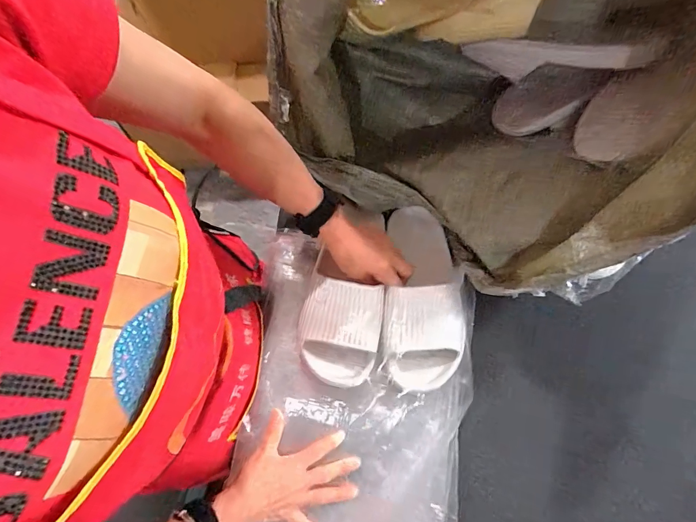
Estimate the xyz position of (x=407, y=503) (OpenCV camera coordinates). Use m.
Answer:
(0.071, 0.292, 0.449)

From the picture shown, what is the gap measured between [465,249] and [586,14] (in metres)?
0.295

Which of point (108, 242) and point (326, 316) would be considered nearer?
point (108, 242)

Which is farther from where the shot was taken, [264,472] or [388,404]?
[388,404]

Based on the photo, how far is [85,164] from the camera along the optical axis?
7.05 inches

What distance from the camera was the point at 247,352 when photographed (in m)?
0.438

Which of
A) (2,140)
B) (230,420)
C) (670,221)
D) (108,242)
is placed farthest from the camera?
(230,420)

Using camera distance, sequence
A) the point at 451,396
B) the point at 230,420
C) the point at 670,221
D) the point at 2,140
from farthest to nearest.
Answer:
1. the point at 451,396
2. the point at 230,420
3. the point at 670,221
4. the point at 2,140

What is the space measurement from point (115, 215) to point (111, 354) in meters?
0.068

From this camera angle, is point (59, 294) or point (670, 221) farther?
point (670, 221)

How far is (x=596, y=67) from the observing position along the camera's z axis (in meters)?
0.441

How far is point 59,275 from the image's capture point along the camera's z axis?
6.71 inches

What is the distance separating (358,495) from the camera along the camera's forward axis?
0.461m

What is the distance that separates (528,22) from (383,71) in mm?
237

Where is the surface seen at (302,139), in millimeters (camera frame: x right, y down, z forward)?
(-60, -158, 487)

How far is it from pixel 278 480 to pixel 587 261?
1.369ft

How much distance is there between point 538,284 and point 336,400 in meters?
0.287

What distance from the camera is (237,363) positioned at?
0.415m

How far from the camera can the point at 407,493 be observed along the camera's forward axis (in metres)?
0.453

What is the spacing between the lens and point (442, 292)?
453 millimetres

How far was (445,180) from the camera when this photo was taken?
1.669ft

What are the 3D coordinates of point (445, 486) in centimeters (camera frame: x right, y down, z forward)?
(11.7, 27.1, 44.7)
